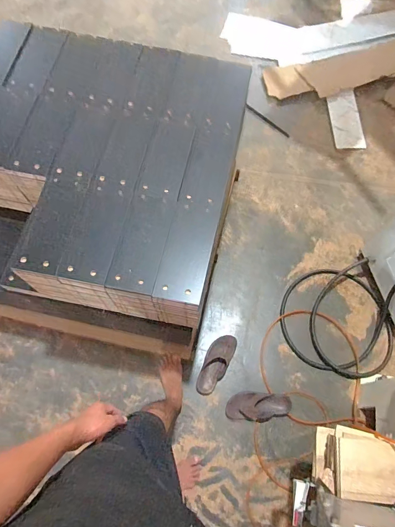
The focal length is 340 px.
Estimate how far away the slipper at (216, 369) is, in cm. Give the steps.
Edge pixels: (229, 335), (201, 395)
Physical size parallel to the image plane ~ 27.6 cm
Size in the image = sqrt((229 - 201)**2 + (395 - 335)**2) = 66 px
Distance = focal length * physical size / size in the image = 340 * 27.6 / 66 = 142.2 cm
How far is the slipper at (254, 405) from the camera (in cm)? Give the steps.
Edge pixels: (226, 404), (291, 410)
Physical size parallel to the image plane ~ 25.9 cm
Size in the image = sqrt((291 - 226)**2 + (410 - 404)**2) = 65 px
Distance = focal length * physical size / size in the image = 340 * 25.9 / 65 = 135.5 cm
